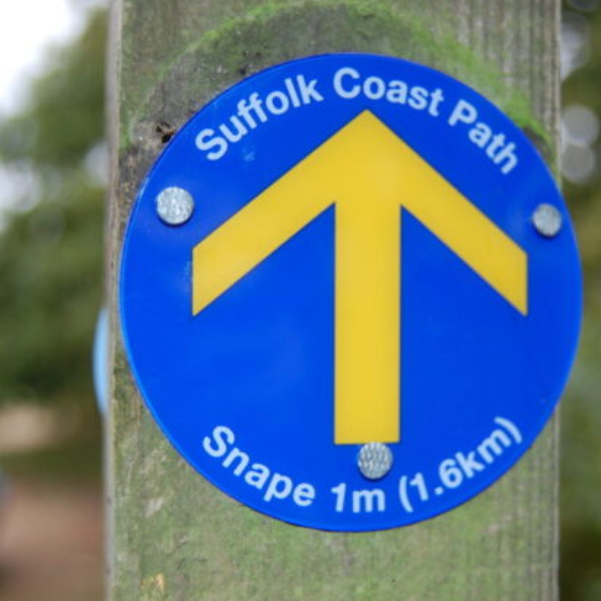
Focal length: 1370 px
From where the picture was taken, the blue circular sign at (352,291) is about 25.7 centimetres away.
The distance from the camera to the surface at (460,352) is 26.5 centimetres.
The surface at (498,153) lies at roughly 26.8 centimetres from the camera.
